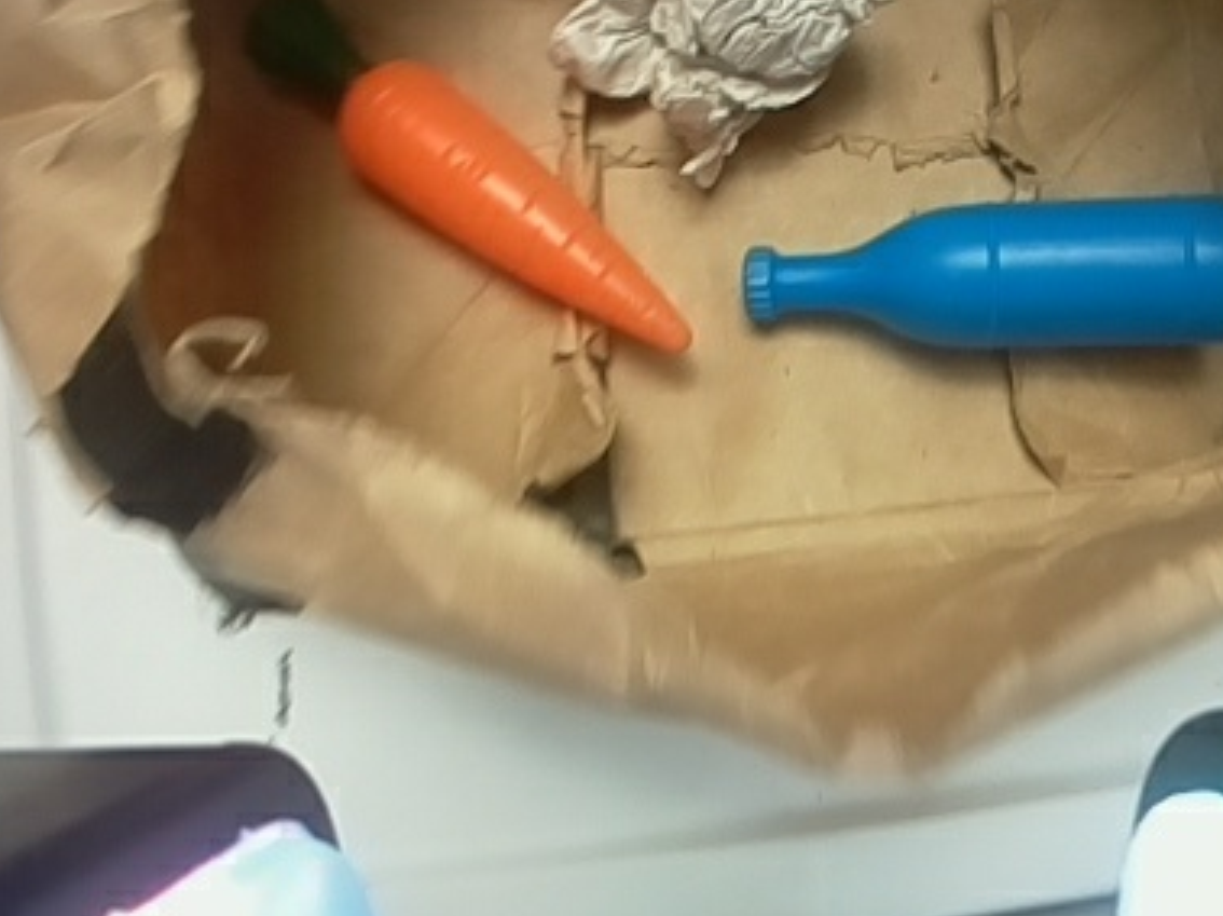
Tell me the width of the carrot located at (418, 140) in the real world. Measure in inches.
About 1.0 inches

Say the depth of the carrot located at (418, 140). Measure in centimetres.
About 23.2 centimetres

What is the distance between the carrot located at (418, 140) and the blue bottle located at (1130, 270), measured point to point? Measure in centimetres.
About 15.7 centimetres

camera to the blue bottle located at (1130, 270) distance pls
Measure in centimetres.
About 22.7 centimetres

